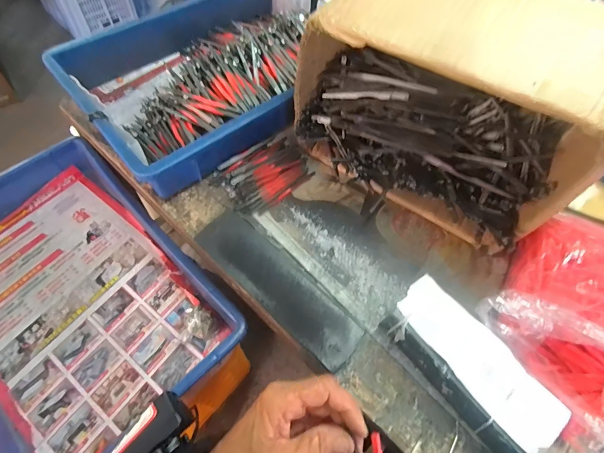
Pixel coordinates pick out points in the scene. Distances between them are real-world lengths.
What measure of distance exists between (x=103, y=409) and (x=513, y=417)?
43.0 cm

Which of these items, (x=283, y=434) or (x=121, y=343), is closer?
(x=283, y=434)

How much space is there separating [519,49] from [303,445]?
0.34 metres

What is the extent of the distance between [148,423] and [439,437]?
0.26m

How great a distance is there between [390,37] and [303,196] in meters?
0.22

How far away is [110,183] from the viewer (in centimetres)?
52.1

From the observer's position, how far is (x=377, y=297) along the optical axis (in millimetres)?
402

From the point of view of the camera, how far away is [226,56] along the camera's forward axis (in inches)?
17.75

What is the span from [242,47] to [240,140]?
0.14 metres

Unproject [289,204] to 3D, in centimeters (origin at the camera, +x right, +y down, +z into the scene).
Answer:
(-1.7, -3.0, 45.2)

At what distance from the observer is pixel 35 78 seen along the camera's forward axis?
1.16m

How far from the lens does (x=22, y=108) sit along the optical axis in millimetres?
1207

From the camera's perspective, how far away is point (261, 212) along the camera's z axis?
0.44 m

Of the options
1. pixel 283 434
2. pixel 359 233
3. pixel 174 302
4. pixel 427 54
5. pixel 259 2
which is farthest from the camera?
pixel 259 2

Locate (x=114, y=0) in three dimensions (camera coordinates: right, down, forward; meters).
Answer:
(-0.849, -1.023, 1.464)

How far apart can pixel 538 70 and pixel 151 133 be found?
16.29 inches

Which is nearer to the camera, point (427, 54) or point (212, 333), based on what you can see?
point (427, 54)

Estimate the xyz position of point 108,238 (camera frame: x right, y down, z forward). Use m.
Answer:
(-0.302, 0.017, 0.524)

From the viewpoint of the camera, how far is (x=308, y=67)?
39.2 centimetres

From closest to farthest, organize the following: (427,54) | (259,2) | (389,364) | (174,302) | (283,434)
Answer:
(283,434), (427,54), (389,364), (174,302), (259,2)

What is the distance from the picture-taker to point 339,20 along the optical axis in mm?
312

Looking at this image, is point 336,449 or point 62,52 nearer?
point 336,449

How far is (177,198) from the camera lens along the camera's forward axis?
0.45m
